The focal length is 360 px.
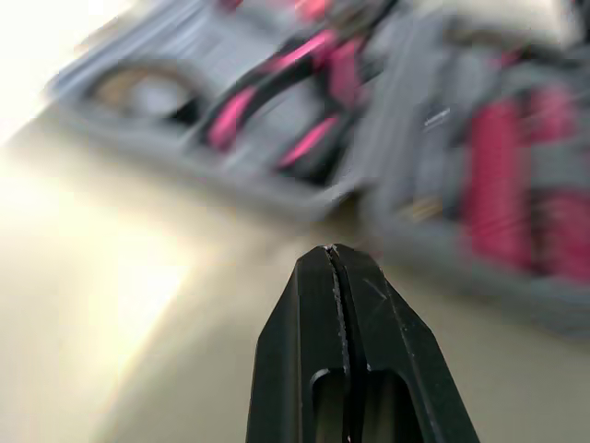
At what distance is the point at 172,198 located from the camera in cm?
13.1

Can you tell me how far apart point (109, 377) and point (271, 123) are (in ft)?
0.34

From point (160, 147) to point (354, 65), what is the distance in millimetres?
105

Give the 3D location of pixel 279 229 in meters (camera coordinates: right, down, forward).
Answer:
(-0.007, 0.002, 0.129)

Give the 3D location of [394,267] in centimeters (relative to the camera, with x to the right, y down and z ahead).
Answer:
(3.4, 1.6, 12.9)

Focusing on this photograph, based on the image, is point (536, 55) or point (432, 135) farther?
point (536, 55)

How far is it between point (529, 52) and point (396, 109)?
0.12 m

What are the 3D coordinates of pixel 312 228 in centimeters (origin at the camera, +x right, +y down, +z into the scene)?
(0.5, 0.2, 13.0)

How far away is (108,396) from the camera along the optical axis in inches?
3.89

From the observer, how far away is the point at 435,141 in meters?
0.16

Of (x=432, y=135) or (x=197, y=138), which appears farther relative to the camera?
(x=432, y=135)

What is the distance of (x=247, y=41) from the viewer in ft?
0.57

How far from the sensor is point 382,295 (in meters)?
0.07

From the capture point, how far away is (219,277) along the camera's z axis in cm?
11.8

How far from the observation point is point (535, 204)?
0.462 feet

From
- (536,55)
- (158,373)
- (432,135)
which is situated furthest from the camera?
(536,55)

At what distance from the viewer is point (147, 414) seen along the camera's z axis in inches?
3.85

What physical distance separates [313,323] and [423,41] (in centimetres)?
19.6

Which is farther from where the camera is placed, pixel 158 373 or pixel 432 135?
pixel 432 135

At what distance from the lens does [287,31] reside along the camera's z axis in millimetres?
184

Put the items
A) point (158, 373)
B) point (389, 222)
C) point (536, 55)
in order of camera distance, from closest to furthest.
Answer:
point (158, 373), point (389, 222), point (536, 55)

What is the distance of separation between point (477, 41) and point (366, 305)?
21.8 cm

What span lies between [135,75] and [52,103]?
3.3cm
